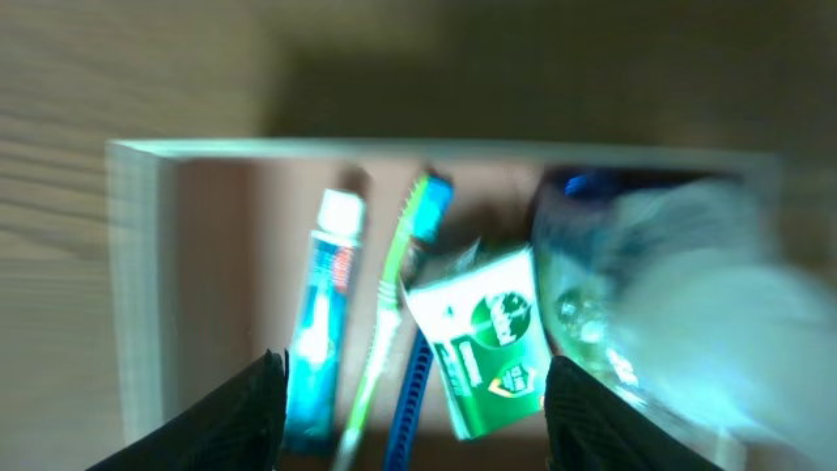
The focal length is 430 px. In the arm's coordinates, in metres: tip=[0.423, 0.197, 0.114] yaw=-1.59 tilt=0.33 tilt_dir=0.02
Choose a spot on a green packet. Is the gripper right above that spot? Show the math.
Green packet: pixel (475, 312)
Spot straight below the gripper: (418, 287)
Gap right in the image ≈ 0.026 m
Gap up in the image ≈ -0.010 m
Image right, in the arm's axes = (cos(yaw), sin(yaw)) = (cos(-1.59), sin(-1.59)) = (-0.019, -1.000)
Image up, in the arm's axes = (-sin(yaw), cos(yaw)) = (1.000, -0.019)
Move = gap right * image right + gap up * image up = 0.026 * (-0.019, -1.000) + (-0.010) * (1.000, -0.019) = (-0.010, -0.026) m
Goal = tip + move = (0.423, 0.197) + (-0.010, -0.026) = (0.413, 0.171) m
Length of the move = sqrt((-0.010)^2 + (-0.026)^2) = 0.028 m
Lined up (within 0.02 m)? 0.028 >= 0.02, so no
